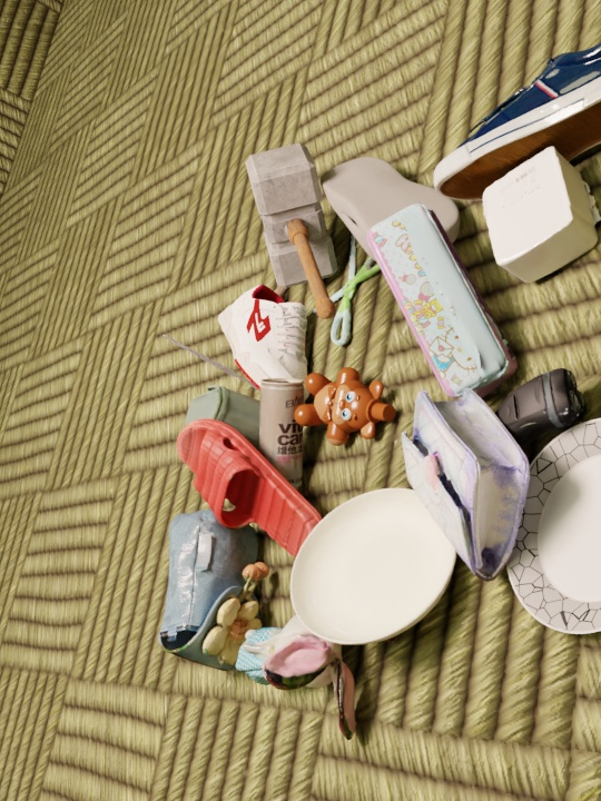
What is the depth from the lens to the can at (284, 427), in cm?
125.1
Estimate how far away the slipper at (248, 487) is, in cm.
121.0
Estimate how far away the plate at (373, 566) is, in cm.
103.2
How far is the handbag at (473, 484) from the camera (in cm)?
95.9
